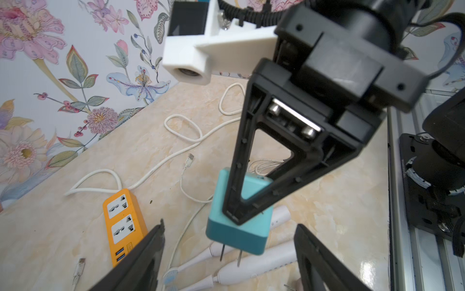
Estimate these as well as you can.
An instruction says 'move ___ from the orange power strip to reach the teal USB charger' in the camera's view. Which word would make it wrong, left or right?
Left.
A time-of-flight sensor at the camera times light round trips. Which gives the longer round trip: the teal USB charger or the orange power strip?
The orange power strip.
When passing the teal USB charger over to the orange power strip, does the object travel leftward in the photo?
Yes.
